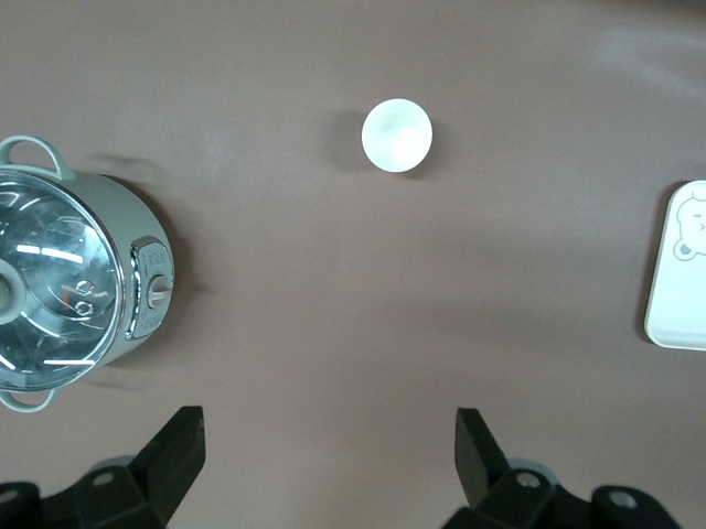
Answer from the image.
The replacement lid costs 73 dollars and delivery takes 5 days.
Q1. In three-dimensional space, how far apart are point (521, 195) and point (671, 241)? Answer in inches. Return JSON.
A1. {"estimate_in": 8.1}

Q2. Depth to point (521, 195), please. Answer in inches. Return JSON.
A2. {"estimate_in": 21.8}

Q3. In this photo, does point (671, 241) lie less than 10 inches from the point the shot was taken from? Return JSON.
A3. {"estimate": false}

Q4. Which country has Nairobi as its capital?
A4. Kenya

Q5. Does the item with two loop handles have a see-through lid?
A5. Yes, it does

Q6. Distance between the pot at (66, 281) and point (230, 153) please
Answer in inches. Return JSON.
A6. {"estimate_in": 10.0}

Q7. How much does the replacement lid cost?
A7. 73 dollars

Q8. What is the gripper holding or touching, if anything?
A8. The gripper isn't holding or touching anything.

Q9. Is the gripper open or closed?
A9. Open

